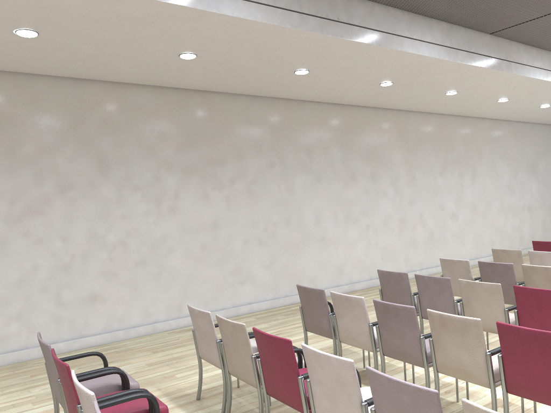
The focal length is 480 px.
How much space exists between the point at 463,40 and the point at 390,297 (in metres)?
3.64

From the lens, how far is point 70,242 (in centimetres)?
614

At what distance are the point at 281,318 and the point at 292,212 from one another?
1895mm

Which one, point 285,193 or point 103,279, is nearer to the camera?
point 103,279

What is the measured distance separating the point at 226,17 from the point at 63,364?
3236 millimetres

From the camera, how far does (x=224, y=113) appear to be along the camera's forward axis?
24.5 feet

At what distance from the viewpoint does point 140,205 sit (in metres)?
6.68

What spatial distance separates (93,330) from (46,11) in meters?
4.00

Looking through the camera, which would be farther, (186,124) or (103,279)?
(186,124)

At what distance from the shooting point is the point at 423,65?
21.3 ft

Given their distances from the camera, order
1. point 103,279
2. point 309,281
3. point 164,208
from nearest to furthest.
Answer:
point 103,279
point 164,208
point 309,281

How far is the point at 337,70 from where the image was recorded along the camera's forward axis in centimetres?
648

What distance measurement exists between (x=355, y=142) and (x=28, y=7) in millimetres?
6287

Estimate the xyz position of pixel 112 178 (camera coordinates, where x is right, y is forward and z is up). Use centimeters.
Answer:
(-221, 647, 38)

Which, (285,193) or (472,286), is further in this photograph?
(285,193)

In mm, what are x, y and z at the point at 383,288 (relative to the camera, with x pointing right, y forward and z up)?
(1293, 5692, -974)

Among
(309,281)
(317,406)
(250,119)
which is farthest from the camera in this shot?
(309,281)

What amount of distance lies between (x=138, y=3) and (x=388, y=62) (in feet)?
11.3

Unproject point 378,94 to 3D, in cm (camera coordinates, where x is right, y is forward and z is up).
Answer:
(177, 819, 193)

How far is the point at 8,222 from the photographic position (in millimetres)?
5747

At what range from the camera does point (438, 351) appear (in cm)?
365

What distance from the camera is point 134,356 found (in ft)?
18.7

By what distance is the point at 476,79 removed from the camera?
24.6ft
